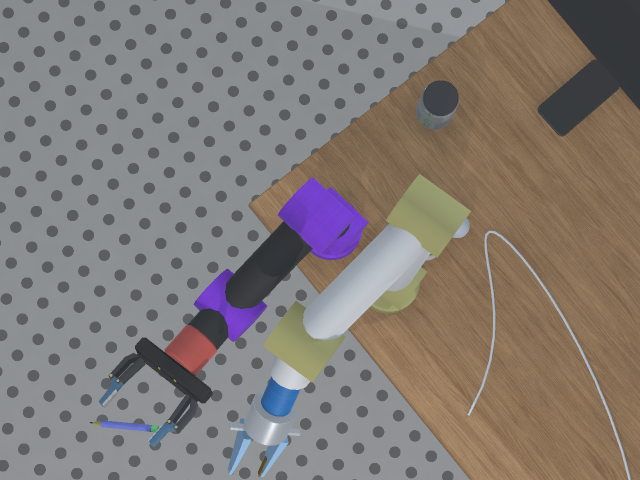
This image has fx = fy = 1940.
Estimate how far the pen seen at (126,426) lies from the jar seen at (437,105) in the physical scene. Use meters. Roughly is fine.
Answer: 0.8 m.
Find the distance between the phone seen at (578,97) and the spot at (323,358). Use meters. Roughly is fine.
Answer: 1.0 m.
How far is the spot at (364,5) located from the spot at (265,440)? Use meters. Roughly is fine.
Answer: 1.7 m.
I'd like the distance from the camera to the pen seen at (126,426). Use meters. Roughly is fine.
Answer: 3.1 m.
